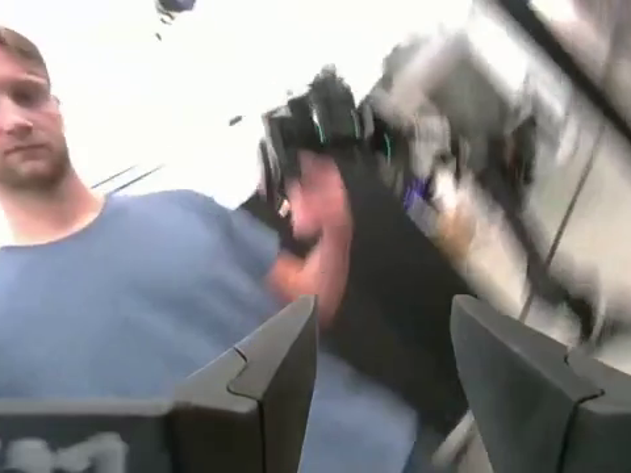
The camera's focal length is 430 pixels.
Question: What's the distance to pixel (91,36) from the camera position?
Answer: 2.67 m

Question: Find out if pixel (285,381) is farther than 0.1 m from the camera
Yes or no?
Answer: no

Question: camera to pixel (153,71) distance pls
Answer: 3.21 m

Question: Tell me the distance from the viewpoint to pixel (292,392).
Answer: 0.08 m

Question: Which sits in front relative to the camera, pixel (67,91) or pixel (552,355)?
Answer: pixel (552,355)

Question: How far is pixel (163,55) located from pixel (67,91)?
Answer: 0.71 m

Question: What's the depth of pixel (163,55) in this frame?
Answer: 3.17 m

